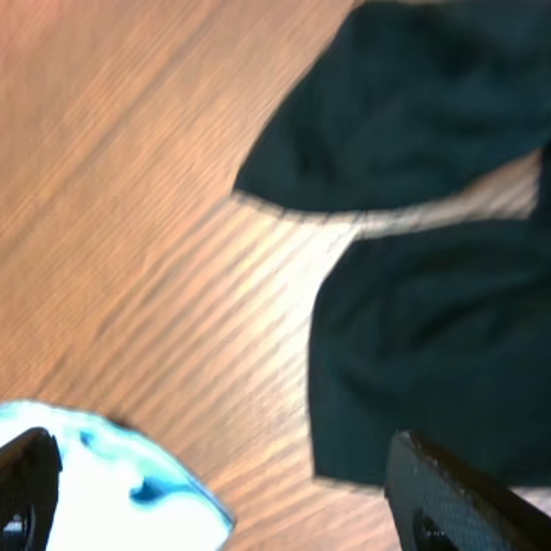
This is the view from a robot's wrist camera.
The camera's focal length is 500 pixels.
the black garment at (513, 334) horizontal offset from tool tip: Right: 11.5 cm.
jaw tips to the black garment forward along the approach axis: 9.7 cm.
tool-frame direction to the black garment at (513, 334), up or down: Down.
